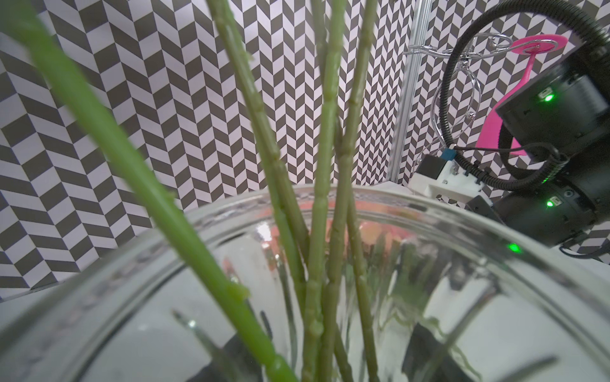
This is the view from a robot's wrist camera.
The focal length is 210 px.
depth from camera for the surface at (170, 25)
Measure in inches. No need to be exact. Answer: 12in.
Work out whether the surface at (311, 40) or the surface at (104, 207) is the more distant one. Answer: The surface at (311, 40).
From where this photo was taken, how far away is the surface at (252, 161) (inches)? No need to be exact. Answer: 19in.
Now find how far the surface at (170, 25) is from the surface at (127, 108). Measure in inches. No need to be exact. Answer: 5in.
